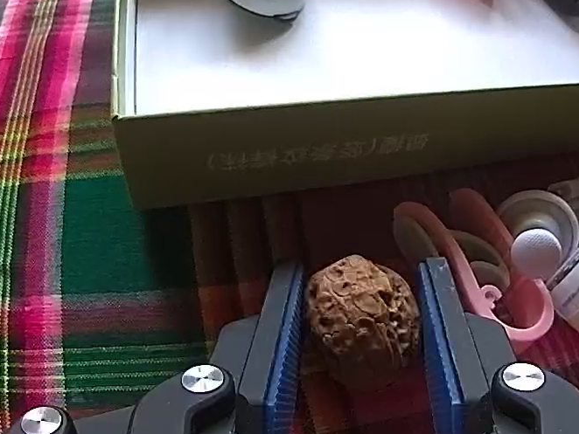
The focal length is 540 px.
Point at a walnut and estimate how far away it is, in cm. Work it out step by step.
Location: (360, 306)
Edges: (316, 343), (415, 299)
Span in the image = √((415 − 316)² + (343 − 299)²) = 108 px
Real span ≈ 2.2 cm
Distance = focal length × real span ÷ span in the image = 540 × 2.2 ÷ 108 = 11.0 cm
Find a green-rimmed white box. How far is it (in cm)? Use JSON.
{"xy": [400, 74], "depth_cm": 18.9}
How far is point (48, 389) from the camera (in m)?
0.102
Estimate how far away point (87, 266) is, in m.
0.124
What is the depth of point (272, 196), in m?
0.148
